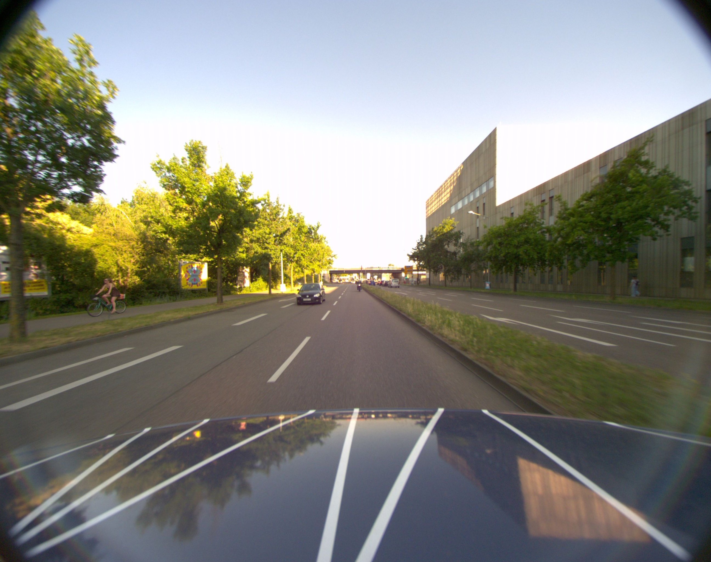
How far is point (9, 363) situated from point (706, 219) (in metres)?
34.1

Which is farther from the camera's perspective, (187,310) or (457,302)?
(457,302)

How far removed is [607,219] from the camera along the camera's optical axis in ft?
53.4

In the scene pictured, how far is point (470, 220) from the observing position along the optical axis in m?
51.2

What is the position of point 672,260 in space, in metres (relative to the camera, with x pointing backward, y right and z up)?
(-18.85, 23.85, 1.78)

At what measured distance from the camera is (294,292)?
33.1 metres

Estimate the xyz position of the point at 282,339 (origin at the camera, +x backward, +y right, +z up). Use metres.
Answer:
(-7.30, -2.18, -1.62)

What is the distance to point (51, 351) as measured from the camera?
6.18m

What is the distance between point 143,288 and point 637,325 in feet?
92.9

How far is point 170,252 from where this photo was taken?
18533mm

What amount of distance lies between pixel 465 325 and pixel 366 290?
2684 cm

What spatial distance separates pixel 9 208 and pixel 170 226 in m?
8.11

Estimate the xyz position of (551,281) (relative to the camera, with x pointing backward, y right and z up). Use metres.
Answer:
(-30.43, 23.73, 0.27)

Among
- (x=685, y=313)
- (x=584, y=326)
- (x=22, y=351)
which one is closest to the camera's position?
(x=22, y=351)

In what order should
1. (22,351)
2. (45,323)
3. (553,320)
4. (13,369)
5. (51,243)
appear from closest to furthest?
(13,369), (22,351), (553,320), (45,323), (51,243)

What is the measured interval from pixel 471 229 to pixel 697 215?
3361 centimetres

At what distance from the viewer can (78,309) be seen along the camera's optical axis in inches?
588

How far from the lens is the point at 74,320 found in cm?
1095

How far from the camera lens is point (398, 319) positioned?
993 centimetres

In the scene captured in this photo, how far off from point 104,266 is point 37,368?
1282cm

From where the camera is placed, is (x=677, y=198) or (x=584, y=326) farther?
(x=677, y=198)

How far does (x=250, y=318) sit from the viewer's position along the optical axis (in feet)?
38.2

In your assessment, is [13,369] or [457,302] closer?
[13,369]
